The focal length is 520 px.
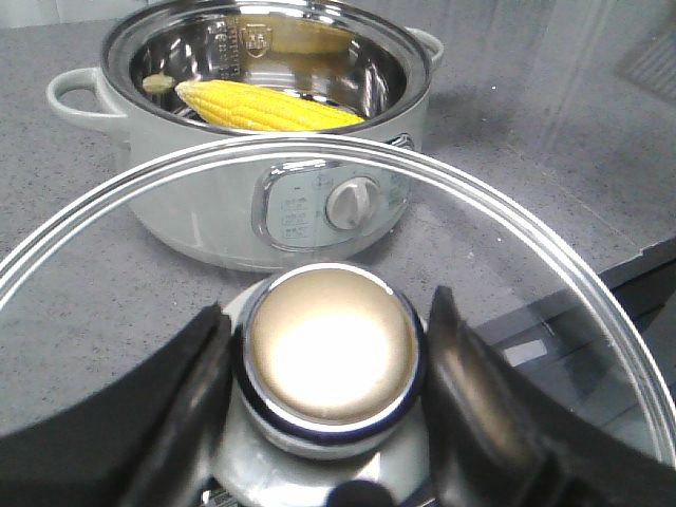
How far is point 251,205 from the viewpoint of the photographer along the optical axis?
0.330 meters

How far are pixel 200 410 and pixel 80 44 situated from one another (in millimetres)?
703

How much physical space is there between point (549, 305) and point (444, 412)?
33.7cm

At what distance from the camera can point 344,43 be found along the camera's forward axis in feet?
1.539

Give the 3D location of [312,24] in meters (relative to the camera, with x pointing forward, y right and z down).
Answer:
(0.473, -0.024, -0.186)

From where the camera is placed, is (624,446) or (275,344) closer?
(624,446)

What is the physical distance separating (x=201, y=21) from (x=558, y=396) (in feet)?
1.334

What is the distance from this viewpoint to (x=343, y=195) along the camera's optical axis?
33.4 cm

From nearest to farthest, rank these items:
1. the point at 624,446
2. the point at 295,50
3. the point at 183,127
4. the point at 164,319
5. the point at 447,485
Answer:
the point at 624,446 → the point at 447,485 → the point at 183,127 → the point at 164,319 → the point at 295,50

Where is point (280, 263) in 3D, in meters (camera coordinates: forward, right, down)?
(0.365, -0.041, 0.024)

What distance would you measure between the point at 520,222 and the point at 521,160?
1.140ft

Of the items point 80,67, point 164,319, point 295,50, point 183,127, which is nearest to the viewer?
point 183,127

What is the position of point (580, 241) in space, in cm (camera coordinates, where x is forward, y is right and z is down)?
(46.0, 21.3, 1.0)

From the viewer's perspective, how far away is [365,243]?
0.391m

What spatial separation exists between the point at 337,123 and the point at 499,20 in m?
0.590

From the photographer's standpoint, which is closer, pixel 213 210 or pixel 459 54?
pixel 213 210

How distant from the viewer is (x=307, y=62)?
1.621 feet

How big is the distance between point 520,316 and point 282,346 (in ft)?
1.070

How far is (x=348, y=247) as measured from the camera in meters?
0.374

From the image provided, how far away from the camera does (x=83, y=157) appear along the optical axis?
0.491 m

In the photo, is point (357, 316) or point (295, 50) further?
point (295, 50)

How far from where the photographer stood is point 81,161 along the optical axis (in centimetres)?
48.8

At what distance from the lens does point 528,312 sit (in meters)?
0.396
